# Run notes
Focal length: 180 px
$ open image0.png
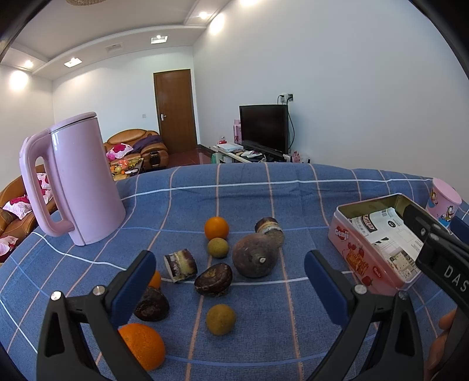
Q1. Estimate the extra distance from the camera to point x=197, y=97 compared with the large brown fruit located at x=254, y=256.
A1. Point x=197, y=97 sits 348.0 centimeters further back.

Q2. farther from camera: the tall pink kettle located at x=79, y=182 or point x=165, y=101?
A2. It would be point x=165, y=101.

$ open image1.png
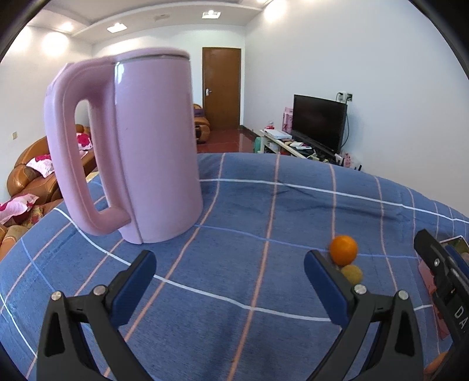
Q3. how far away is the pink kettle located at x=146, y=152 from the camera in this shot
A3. 15.2 centimeters, roughly.

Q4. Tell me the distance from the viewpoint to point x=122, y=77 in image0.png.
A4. Close to 279.4 centimeters.

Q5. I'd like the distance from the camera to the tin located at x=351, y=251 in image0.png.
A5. The depth is 17.7 centimeters.

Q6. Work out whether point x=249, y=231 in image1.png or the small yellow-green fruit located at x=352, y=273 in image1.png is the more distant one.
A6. Point x=249, y=231 in image1.png is farther.

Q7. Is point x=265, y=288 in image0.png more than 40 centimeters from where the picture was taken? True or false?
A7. false

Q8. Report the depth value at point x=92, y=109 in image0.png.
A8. 274.7 centimeters from the camera.

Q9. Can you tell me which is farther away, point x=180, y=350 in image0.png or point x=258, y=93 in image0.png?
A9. Point x=258, y=93 in image0.png sits farther back.

